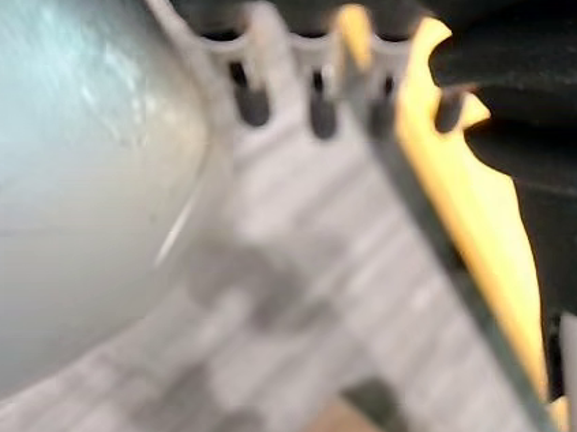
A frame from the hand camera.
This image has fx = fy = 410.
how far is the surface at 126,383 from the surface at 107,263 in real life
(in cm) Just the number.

51.9

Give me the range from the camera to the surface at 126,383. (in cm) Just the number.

52.1

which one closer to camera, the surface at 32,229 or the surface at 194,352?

surface at 32,229

